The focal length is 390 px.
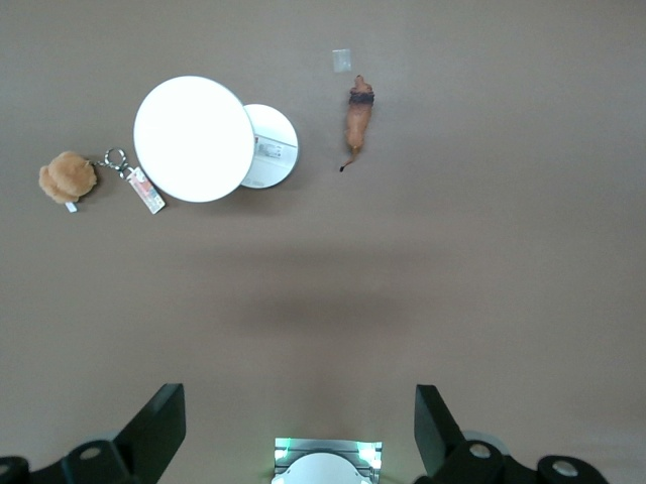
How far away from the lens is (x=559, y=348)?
666 mm

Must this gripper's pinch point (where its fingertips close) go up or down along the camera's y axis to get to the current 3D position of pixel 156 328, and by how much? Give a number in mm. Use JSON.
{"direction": "down", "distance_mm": 77}

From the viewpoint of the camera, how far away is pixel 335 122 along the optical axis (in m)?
0.58

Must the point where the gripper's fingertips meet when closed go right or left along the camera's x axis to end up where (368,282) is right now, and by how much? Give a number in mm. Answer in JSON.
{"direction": "right", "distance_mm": 80}

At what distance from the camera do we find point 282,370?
680 millimetres

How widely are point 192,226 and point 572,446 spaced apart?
0.78 metres

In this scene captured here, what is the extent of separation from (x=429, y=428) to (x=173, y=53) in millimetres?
602

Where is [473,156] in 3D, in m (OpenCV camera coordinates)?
(0.224, -0.136, 0.591)

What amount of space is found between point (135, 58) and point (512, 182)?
0.59m

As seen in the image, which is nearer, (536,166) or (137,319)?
(536,166)

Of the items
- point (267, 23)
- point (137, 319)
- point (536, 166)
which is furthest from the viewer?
point (137, 319)

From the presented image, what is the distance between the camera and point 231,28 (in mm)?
549

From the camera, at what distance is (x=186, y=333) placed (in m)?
0.66

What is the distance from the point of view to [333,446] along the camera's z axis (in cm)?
71.6

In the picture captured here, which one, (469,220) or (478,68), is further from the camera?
(469,220)

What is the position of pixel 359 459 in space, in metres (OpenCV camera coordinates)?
(0.062, 0.395, 0.721)

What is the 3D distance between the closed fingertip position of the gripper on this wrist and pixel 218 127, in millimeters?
282

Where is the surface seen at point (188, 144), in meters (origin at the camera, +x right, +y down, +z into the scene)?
(-0.131, -0.097, 0.370)

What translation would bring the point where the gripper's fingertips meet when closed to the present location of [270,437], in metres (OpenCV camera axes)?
(-0.092, 0.287, 0.548)

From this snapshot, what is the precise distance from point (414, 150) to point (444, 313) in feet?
0.89

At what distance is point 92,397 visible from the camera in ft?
2.28

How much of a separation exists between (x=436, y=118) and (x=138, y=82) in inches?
17.33

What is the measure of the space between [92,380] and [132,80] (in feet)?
1.68

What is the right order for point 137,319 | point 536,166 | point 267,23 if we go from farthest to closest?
point 137,319, point 536,166, point 267,23

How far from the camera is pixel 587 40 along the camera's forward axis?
0.55 meters

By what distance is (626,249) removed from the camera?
2.047ft

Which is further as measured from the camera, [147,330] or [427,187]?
[147,330]
